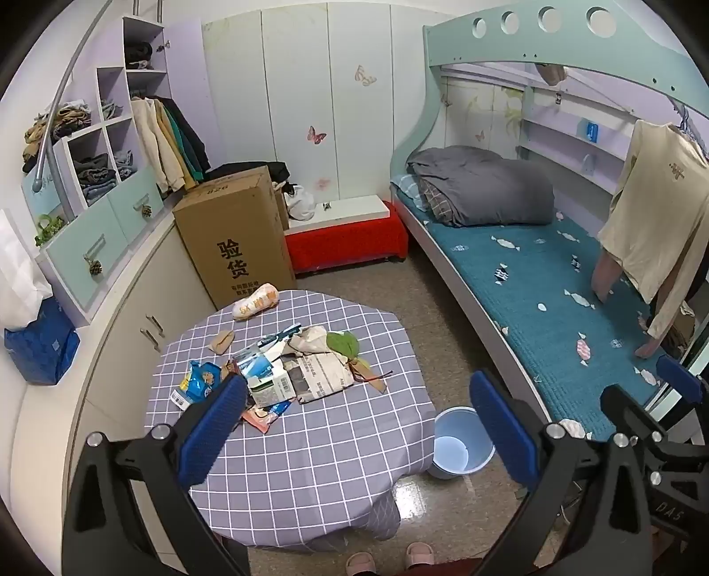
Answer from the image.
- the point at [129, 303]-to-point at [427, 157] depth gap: 3.0 ft.
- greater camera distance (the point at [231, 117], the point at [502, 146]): The point at [502, 146].
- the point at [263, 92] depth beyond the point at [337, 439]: 2.8 ft.
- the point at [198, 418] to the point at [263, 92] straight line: 6.0 ft.
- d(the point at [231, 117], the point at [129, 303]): 4.3 ft.
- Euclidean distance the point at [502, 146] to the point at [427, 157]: 2.6 ft.
